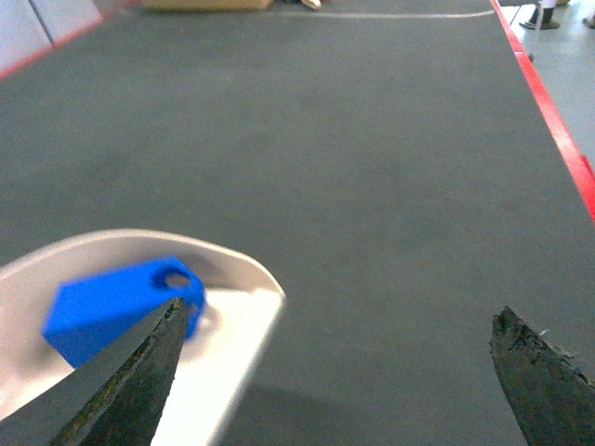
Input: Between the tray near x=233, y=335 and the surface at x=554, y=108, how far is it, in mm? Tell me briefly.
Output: Looks like 757 mm.
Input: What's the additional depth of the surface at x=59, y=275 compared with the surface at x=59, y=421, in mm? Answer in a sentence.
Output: The surface at x=59, y=275 is 189 mm farther back.
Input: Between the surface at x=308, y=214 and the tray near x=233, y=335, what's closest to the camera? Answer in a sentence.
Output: I'd say the tray near x=233, y=335.
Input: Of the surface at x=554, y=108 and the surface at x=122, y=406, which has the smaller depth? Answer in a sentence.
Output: It's the surface at x=122, y=406.
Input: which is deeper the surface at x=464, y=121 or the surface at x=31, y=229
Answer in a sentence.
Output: My answer is the surface at x=464, y=121.
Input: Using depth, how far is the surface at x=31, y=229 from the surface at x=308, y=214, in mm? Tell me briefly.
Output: About 395 mm apart.
